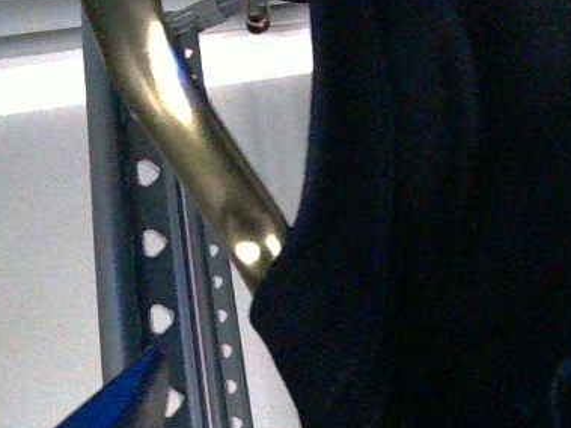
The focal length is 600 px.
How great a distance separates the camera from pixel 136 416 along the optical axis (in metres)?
0.08

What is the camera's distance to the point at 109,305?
0.39 metres

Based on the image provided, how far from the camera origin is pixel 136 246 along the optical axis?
0.42 m

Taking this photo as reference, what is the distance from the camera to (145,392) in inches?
3.36

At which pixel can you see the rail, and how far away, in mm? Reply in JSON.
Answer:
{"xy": [160, 323], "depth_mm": 405}

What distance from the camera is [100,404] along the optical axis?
8.1 cm

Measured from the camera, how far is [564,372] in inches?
3.70

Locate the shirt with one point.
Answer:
[540,187]

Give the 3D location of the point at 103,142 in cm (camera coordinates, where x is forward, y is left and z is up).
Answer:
(42.1, 12.5, 4.9)

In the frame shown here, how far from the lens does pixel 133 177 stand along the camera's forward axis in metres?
0.44

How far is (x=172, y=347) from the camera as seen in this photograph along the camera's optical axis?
399 millimetres

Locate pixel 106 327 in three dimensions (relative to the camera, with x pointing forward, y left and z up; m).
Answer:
(0.384, 0.115, -0.073)
